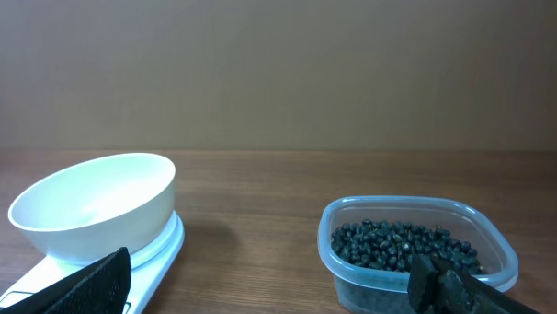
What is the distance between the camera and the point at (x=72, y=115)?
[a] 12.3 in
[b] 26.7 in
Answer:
[b] 26.7 in
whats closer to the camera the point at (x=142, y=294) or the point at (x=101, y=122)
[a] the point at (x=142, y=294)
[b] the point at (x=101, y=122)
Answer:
[a] the point at (x=142, y=294)
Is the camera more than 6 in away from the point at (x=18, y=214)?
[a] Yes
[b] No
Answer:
[a] Yes
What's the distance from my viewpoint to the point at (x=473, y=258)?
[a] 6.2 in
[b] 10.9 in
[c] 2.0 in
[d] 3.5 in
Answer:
[b] 10.9 in
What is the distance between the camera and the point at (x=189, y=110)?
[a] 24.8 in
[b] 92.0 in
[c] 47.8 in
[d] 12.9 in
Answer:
[a] 24.8 in
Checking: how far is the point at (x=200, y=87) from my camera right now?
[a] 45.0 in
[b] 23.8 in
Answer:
[b] 23.8 in
